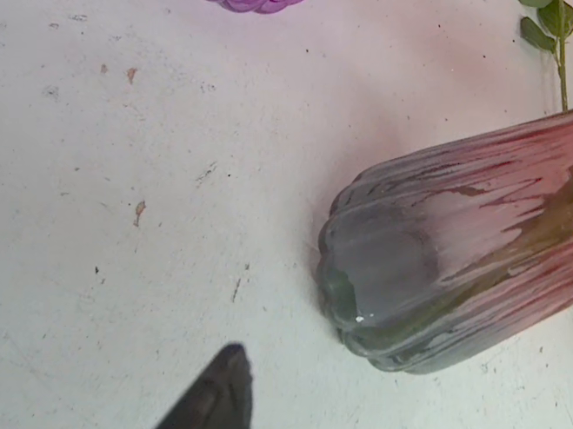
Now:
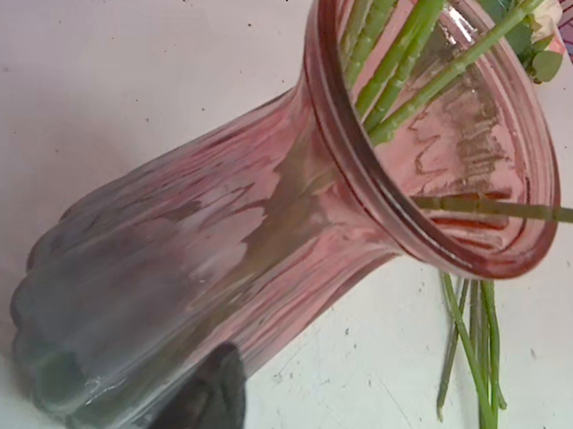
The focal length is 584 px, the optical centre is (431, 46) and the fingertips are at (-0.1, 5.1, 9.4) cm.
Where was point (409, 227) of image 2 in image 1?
out of view
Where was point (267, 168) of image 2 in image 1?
[561, 166]
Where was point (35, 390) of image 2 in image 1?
[330, 304]
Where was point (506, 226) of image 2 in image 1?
out of view
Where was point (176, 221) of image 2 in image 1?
[463, 197]
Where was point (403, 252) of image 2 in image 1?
out of view
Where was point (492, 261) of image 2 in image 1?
out of view
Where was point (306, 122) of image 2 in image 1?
out of view
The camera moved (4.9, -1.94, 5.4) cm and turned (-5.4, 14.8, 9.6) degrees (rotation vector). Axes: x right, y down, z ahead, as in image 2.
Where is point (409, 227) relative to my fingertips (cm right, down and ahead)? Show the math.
In image 1: out of view, so can't triangulate
Depth by eye ≈ 13.2 cm
Right of the camera ≈ -0.5 cm
Down from the camera ≈ 3.8 cm
Offset = (right, down, depth) − fingertips = (-0.5, 3.8, 13.2) − (-0.1, 5.1, 9.4) = (-0.4, -1.3, 3.8) cm
Is that point where the fingertips would close? no
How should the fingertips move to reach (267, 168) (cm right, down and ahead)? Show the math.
In image 1: (561, 166)
Lens distortion: small
Corrected for the turn = (561, 166) rotated by (5.4, -14.8, -9.6) degrees = (421, 97)
Shift in x = 421 − 267 = 154 px
Pixels from centre = 421 − 431 = -10 px
Depth = (focal length × move right − pixels from centre × move ahead) ÷ shift = (584 × 4.9 − (-10) × 5.4) ÷ 154 = (2861.6 − (-54)) ÷ 154 = 2915.6 ÷ 154 = 18.9 cm
Right of the camera ≈ -5.3 cm
Down from the camera ≈ 3.7 cm
Offset = (right, down, depth) − fingertips = (-5.3, 3.7, 18.9) − (-0.1, 5.1, 9.4) = (-5.2, -1.4, 9.5) cm
Is that point where the fingertips would close? no
